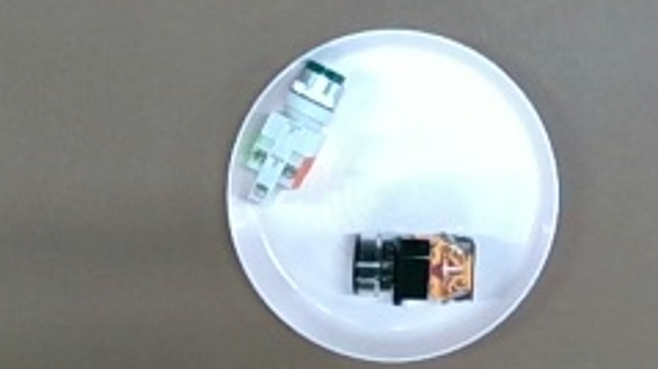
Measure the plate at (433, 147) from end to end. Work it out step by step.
Real span ≈ 18.4 cm
Endpoints: (392, 31), (392, 362)
Apparent span = 362 - 31 = 331 px
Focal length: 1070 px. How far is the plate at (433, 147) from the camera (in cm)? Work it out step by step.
Depth = focal length * real span / apparent span = 1070 * 18.4 / 331 = 59.5 cm
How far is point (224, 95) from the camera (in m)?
0.613
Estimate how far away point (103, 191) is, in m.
0.612
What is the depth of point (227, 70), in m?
0.614
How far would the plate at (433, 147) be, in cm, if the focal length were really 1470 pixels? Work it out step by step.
Depth = focal length * real span / apparent span = 1470 * 18.4 / 331 = 81.7 cm
